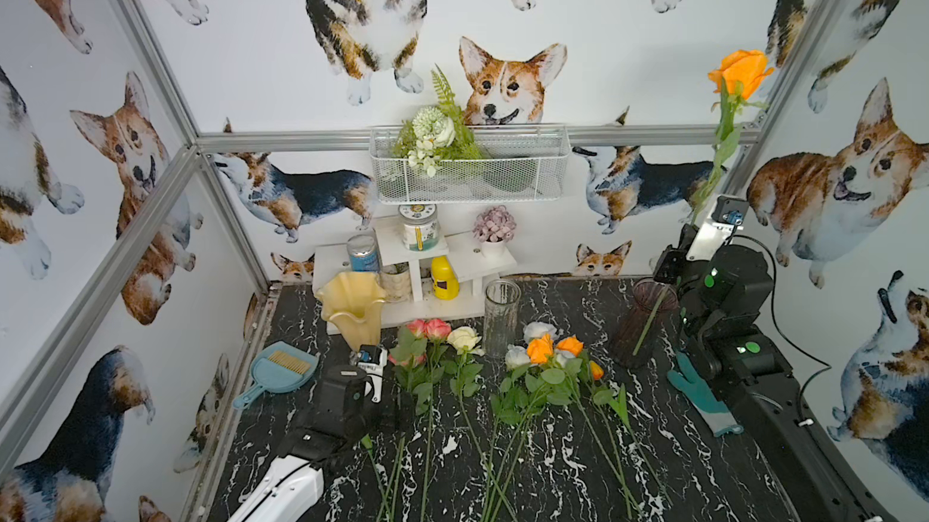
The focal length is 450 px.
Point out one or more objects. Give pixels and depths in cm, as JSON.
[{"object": "cream rose", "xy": [464, 342], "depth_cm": 105.9}, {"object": "clear glass cylinder vase", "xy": [501, 302], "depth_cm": 94.1}, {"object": "white wooden shelf", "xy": [447, 280], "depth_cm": 111.2}, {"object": "teal dustpan with brush", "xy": [279, 367], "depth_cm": 105.2}, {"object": "woven small jar", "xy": [396, 278], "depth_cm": 113.7}, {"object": "yellow bottle", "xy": [446, 284], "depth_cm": 112.2}]
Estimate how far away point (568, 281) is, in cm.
126.0
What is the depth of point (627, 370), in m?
1.055
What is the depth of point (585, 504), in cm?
85.8
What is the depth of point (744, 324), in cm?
53.6
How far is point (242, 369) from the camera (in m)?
1.119
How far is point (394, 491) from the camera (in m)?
0.865
